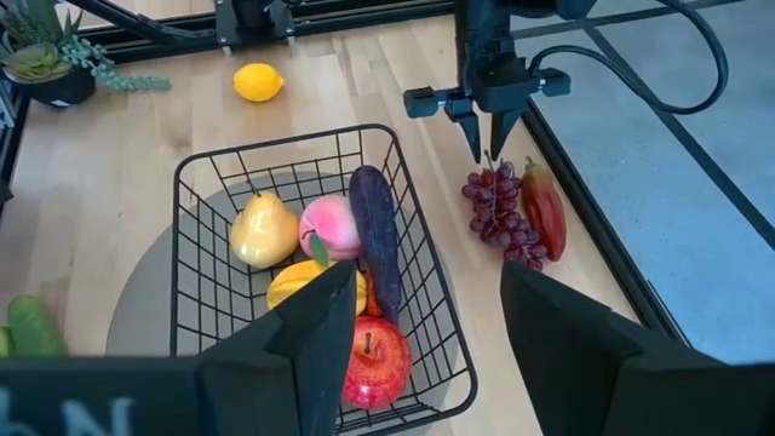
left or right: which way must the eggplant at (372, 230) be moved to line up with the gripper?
right
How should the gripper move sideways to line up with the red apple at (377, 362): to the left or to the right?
left
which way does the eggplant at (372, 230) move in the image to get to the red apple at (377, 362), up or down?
down
